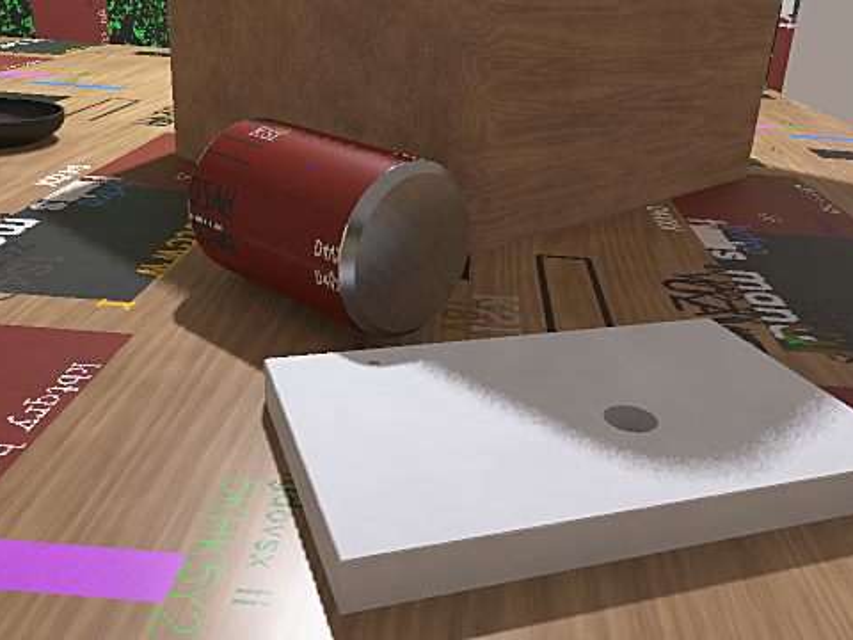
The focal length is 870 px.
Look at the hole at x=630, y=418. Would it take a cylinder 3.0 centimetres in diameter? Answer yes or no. No
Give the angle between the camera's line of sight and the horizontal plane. 23°
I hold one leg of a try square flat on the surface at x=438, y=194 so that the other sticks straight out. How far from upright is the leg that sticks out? 90°
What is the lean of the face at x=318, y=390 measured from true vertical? 90°
